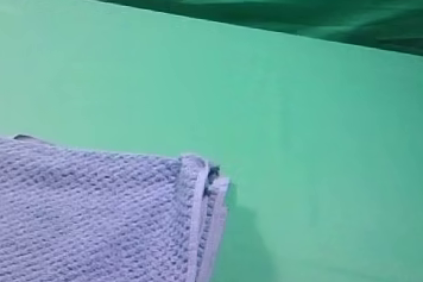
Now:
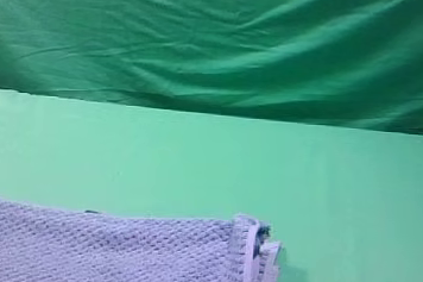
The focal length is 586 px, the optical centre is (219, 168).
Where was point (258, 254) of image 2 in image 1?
[206, 194]
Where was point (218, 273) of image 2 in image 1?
[163, 221]
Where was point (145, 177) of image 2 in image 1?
[84, 92]
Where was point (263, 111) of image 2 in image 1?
[216, 10]
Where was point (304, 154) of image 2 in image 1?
[259, 68]
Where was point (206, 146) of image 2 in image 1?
[152, 55]
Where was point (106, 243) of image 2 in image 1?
[41, 179]
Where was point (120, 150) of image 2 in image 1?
[56, 55]
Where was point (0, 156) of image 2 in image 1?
out of view
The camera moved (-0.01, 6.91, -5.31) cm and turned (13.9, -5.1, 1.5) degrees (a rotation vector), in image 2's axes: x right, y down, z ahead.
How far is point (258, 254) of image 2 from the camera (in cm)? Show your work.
Match in image 1: (206, 194)
Lens distortion: small
With the camera's turn undone = (206, 194) rotated by (-13.9, 5.1, -1.5) degrees = (262, 341)
Parallax in y = 341 − 254 = 87 px
Pixels from centre = 341 − 168 = 173 px
Depth = (focal length × move down − pixels from centre × move ahead) / parallax = (586 × 6.91 − 173 × (-5.31)) / 87 = (4049.26 − (-918.63)) / 87 = 4967.89 / 87 = 57.1 cm
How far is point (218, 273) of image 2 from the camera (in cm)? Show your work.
Match in image 1: (163, 221)
Lens distortion: small
With the camera's turn undone = (163, 221) rotated by (-13.9, 5.1, -1.5) degrees = (217, 371)
Parallax in y = 371 − 273 = 98 px
Pixels from centre = 371 − 168 = 203 px
Depth = (focal length × move down − pixels from centre × move ahead) / parallax = (586 × 6.91 − 203 × (-5.31)) / 98 = (4049.26 − (-1077.93)) / 98 = 5127.19 / 98 = 52.3 cm
